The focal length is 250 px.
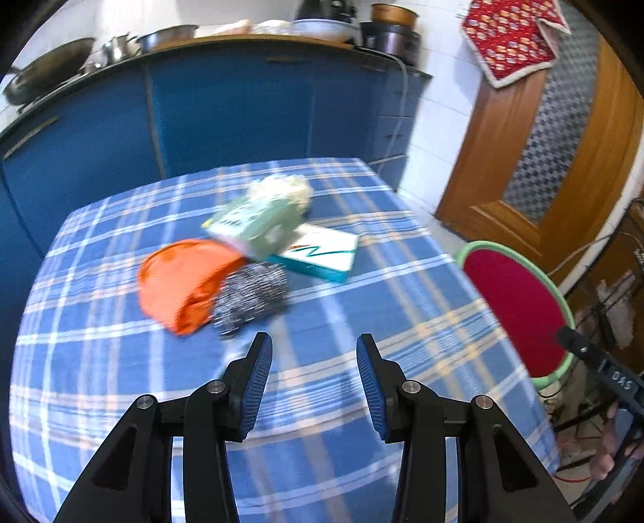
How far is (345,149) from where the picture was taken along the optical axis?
890mm

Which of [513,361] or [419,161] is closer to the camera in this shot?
[513,361]

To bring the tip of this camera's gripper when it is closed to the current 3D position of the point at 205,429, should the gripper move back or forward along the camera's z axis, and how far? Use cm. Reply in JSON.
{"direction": "back", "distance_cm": 7.5}

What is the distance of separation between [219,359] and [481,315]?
24.5 centimetres

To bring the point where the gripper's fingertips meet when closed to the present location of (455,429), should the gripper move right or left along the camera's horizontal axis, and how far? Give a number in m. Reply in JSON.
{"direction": "right", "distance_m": 0.045}

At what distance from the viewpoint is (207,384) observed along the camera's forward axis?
2.96 inches

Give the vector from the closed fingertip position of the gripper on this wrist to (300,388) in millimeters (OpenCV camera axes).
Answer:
(-11, 44, 30)

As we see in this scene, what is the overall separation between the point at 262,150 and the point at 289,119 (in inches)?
4.93

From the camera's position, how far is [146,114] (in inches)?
13.71

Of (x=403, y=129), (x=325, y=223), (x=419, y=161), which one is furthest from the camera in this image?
(x=419, y=161)

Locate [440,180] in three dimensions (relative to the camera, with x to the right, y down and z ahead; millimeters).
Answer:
(700, -530, 1201)

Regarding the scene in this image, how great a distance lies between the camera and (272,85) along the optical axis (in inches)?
20.09

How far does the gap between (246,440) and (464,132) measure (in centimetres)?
140.5

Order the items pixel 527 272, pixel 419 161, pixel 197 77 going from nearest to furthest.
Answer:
pixel 527 272
pixel 197 77
pixel 419 161

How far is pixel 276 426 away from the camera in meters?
0.14

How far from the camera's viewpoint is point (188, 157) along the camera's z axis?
1.633 ft

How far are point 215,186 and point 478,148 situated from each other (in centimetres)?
117.0

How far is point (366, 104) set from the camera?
0.79m

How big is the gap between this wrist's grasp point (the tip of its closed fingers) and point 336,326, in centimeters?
6.7

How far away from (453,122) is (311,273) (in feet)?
4.20

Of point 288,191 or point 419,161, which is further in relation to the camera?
point 419,161

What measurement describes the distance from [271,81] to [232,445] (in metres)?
0.72

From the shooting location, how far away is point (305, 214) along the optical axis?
28.8 centimetres

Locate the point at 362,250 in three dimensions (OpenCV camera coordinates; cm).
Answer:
(4.8, -2.6, 25.6)

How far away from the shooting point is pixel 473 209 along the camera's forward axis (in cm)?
107.4

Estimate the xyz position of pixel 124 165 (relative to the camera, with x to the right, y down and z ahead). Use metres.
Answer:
(-0.423, -0.239, 0.385)
